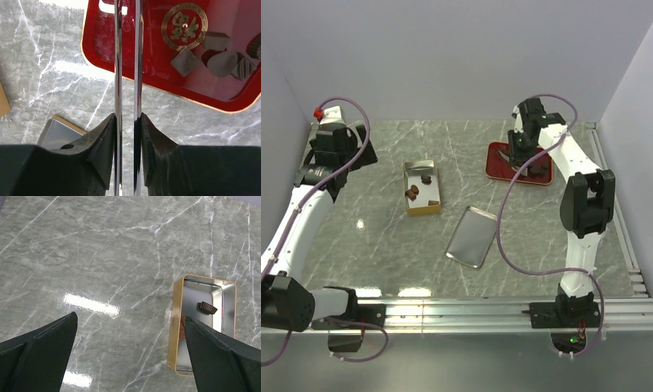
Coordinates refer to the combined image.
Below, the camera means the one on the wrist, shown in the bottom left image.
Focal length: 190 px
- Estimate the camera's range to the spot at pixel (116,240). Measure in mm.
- That's 410 mm.
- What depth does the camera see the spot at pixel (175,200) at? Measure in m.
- It's roughly 0.442 m from the lens.
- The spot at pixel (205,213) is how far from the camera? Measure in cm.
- Close to 44.6 cm.
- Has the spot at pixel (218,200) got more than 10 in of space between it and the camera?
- yes
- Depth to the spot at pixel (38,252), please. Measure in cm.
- I'd say 38.8 cm.
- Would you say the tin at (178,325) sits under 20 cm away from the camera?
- no
